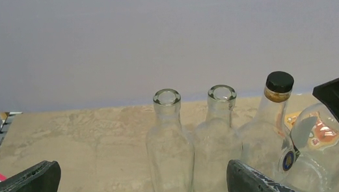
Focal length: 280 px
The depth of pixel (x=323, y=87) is three hundred fifty-four millimetres.
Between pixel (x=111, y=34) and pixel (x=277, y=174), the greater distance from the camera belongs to pixel (x=111, y=34).
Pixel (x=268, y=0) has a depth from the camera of five hundred forty-two millimetres.
